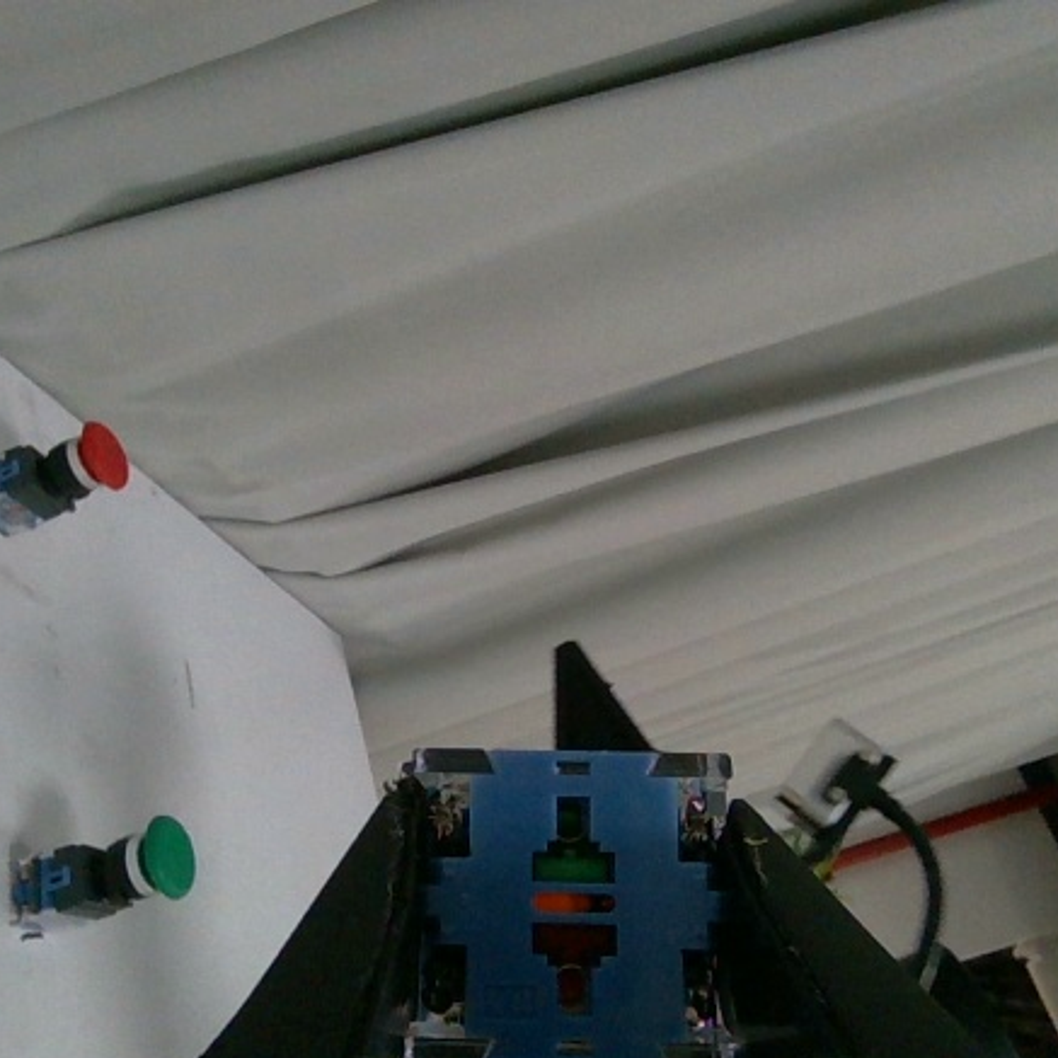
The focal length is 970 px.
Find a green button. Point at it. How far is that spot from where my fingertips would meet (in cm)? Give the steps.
Where the fingertips would meet: at (552, 797), depth ≈ 10.2 cm
Green button: at (165, 846), depth ≈ 42.4 cm
Ahead = object depth - fingertip depth = 42.4 - 10.2 = 32.2 cm
Right of the fingertips ≈ -14.2 cm
Down from the fingertips ≈ 9.0 cm
Straight-line distance = √(ahead² + right² + down²) = √(32.2² + (-14.2)² + 9.0²) = 36.3 cm
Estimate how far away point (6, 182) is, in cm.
44.7
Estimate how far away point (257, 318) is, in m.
0.562
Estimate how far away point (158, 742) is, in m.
0.595
